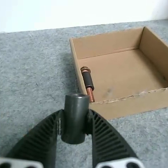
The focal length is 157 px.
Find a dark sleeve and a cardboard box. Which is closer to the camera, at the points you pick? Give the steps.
Dark sleeve: pixel (74, 103), depth ≈ 10.9 cm
Cardboard box: pixel (135, 99), depth ≈ 20.0 cm
Comparison: 10.9 < 20.0
Closer to the camera: dark sleeve
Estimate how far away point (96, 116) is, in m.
0.113
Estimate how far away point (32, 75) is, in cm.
30.3
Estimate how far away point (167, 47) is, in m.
0.254
